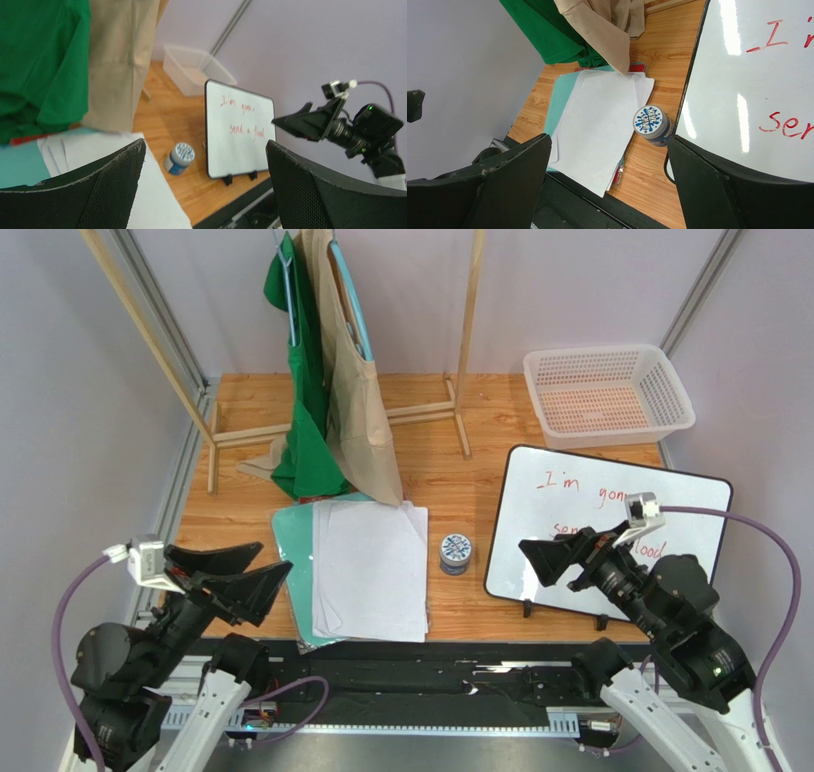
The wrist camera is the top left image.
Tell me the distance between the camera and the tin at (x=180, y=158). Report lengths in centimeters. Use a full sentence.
The tin at (x=180, y=158) lies at roughly 53.5 cm from the camera.
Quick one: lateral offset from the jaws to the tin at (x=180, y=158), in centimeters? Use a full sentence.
The off-center distance of the tin at (x=180, y=158) from the gripper centerline is 6.7 cm left.
